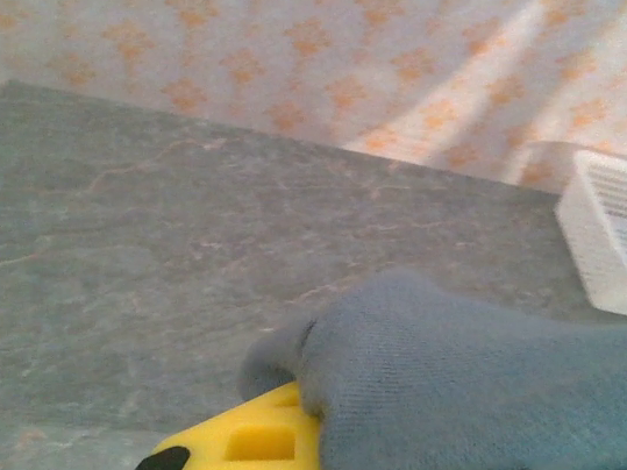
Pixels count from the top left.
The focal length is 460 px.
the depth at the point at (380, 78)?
60.9 cm.
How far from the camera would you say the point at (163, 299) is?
47.8 cm.
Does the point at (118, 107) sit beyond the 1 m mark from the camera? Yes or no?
No.
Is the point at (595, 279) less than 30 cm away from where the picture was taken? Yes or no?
No.
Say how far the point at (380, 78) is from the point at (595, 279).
41.2 cm.
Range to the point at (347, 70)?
59.9 cm.
